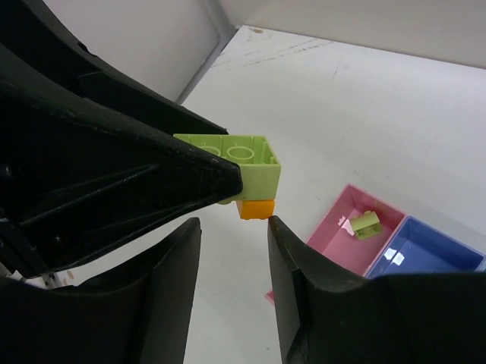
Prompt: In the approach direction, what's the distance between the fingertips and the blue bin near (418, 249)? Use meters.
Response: 0.085 metres.

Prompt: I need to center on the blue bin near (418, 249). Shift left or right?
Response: Right.

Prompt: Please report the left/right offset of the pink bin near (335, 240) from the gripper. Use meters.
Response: 0.127 metres right.

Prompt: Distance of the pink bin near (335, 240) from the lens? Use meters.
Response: 0.400 metres.

